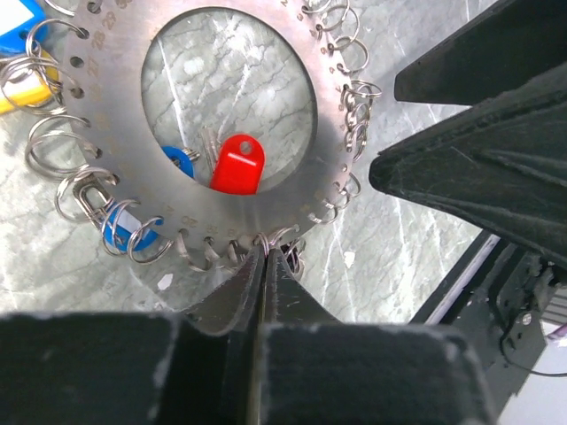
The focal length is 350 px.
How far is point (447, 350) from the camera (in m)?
0.032
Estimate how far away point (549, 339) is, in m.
0.341
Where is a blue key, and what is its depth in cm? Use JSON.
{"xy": [20, 15], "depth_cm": 12.0}
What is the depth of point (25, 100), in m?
0.124
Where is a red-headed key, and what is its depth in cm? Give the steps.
Position in the image: (236, 176)
Opposite edges: (232, 193), (249, 135)
Apparent span = √((249 - 232)² + (193 - 135)²) = 60 px
True span ≈ 2.9 cm
Depth = focal length · true span / apparent span = 350 · 2.9 / 60 = 16.9 cm
